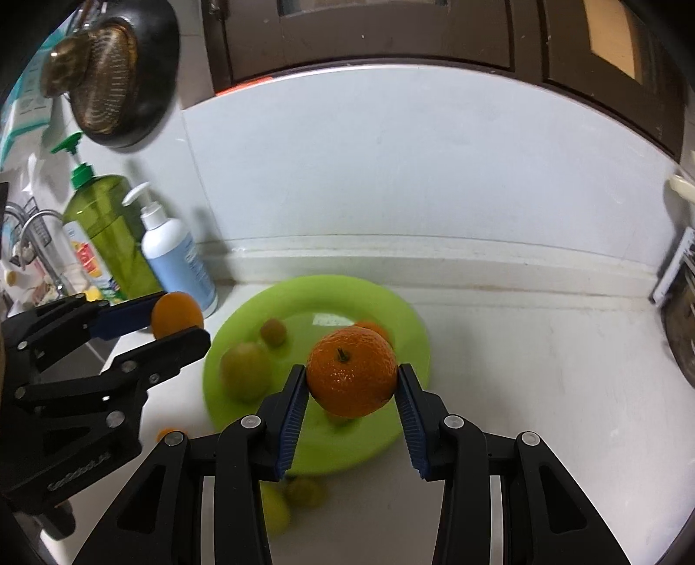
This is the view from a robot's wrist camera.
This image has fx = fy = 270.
Q: Of the two, the white-and-blue pump bottle at pixel 178,257 and the stem at pixel 344,356, which is closest to the camera?
A: The stem.
Q: Before I pick it up, is the small brownish fruit at pixel 273,331 wider than 1.3 cm? Reply YES or NO.
A: YES.
Q: Which is closest to the camera between the large yellow-green fruit at pixel 244,376 and the small brownish fruit at pixel 273,331?
A: The large yellow-green fruit.
Q: How far does the small brownish fruit at pixel 273,331 sit from the large yellow-green fruit at pixel 244,376, in cm?
A: 6.5 cm.
